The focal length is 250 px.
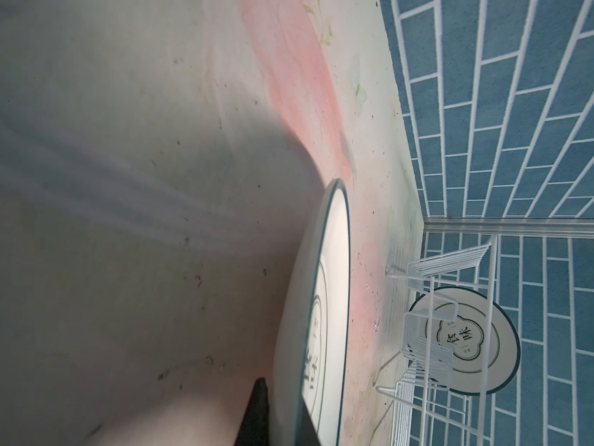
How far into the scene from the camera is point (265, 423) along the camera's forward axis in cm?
6.5

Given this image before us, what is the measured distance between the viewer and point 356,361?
27.4 cm

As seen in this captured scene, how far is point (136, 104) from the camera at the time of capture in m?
0.075

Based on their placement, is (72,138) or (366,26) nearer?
(72,138)

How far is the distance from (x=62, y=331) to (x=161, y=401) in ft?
0.139

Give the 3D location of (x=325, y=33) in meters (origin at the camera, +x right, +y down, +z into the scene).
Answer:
(0.018, -0.121, 0.185)

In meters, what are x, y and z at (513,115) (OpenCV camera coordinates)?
(0.321, -0.148, 0.423)

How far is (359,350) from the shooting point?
10.99 inches

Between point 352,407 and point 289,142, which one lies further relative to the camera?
point 352,407

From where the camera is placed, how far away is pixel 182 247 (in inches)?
3.49

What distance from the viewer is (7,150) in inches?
2.02

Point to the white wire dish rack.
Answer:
(428, 270)

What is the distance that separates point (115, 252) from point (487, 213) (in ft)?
2.707

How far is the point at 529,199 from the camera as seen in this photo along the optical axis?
60.5cm

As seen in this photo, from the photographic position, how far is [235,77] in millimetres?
111

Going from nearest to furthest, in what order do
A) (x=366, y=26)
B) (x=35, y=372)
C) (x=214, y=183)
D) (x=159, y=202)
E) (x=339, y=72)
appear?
(x=35, y=372) < (x=159, y=202) < (x=214, y=183) < (x=339, y=72) < (x=366, y=26)

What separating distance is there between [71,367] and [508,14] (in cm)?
45.3

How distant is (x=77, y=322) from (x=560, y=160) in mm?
674
